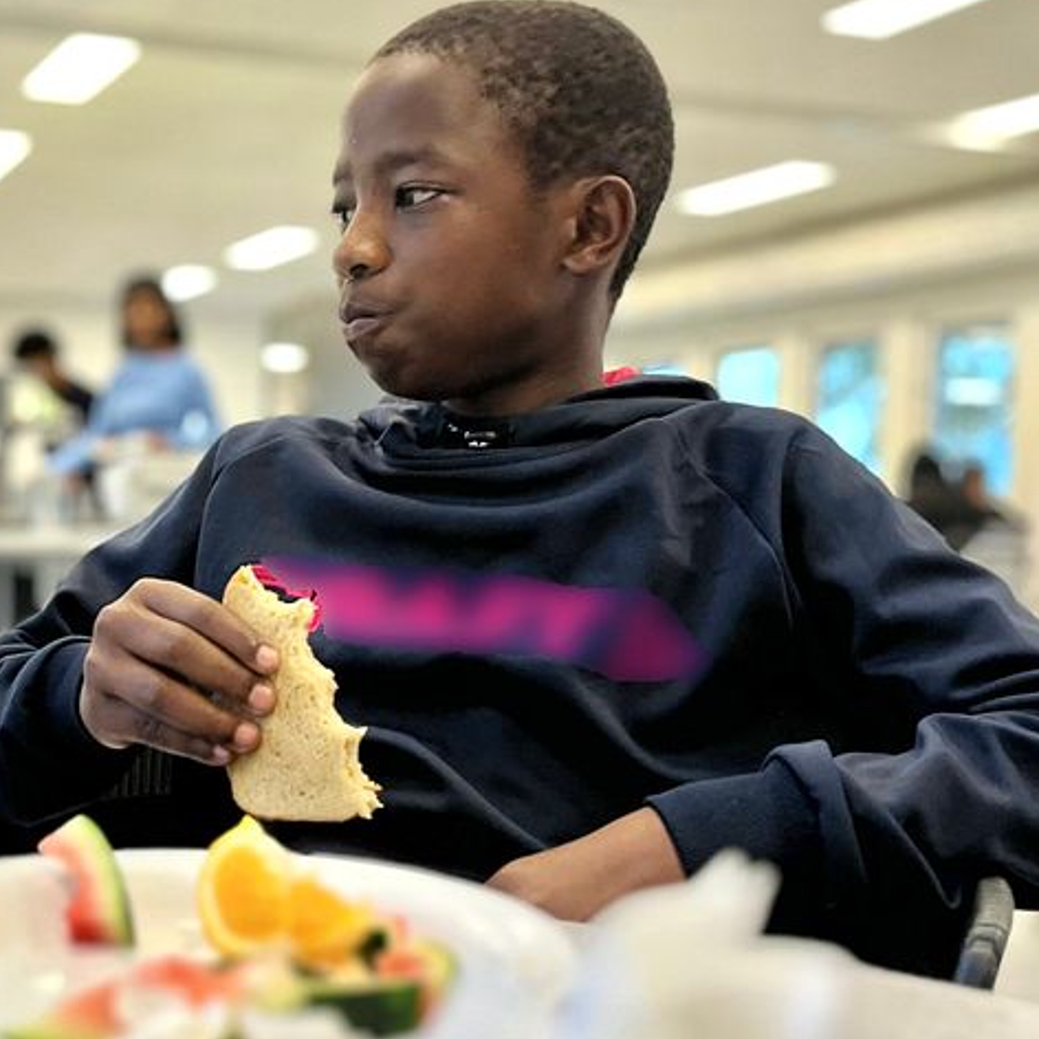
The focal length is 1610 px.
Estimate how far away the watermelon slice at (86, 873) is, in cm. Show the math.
Endpoints: (71, 817), (118, 948)
True size ≈ 5.3 cm
Apparent size = √((118 − 71)² + (948 − 817)²) = 139 px
Depth = focal length × true size ÷ apparent size = 1610 × 5.3 ÷ 139 = 61.4 cm
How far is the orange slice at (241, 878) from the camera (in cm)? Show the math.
Endpoints: (243, 818), (243, 956)
True size ≈ 4.8 cm
Apparent size = 956 − 818 = 138 px
Depth = focal length × true size ÷ apparent size = 1610 × 4.8 ÷ 138 = 56.0 cm
